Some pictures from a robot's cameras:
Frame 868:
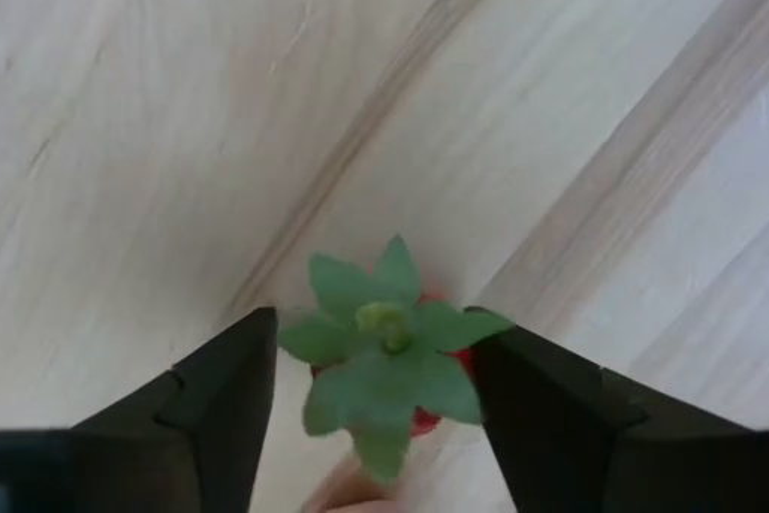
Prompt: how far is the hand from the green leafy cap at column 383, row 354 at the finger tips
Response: 1.9 centimetres from the fingertips.

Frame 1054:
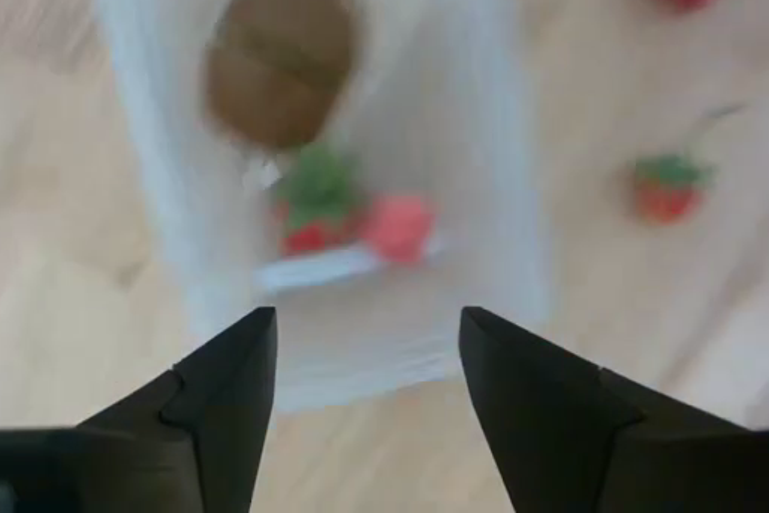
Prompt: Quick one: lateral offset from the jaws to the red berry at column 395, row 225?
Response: My estimate is 1.5 centimetres right.

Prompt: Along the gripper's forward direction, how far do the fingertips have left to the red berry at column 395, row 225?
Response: 8.3 centimetres along the approach axis.

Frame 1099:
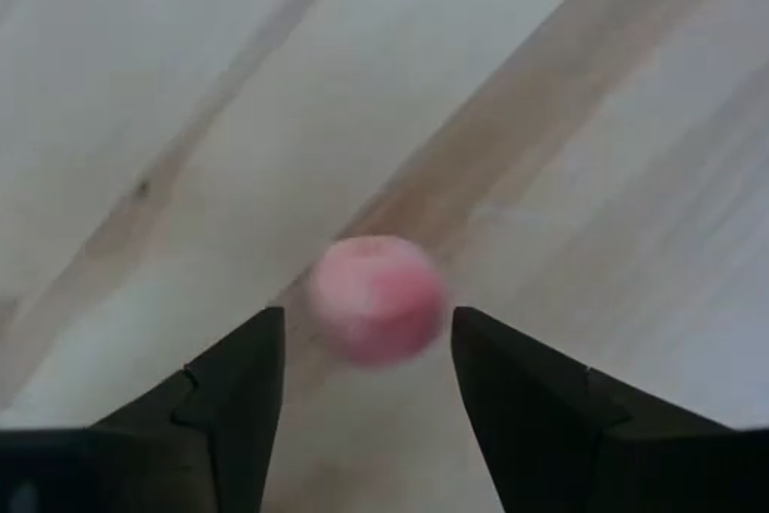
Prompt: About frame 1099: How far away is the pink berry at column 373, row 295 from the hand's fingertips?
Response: It measures 1.5 centimetres.

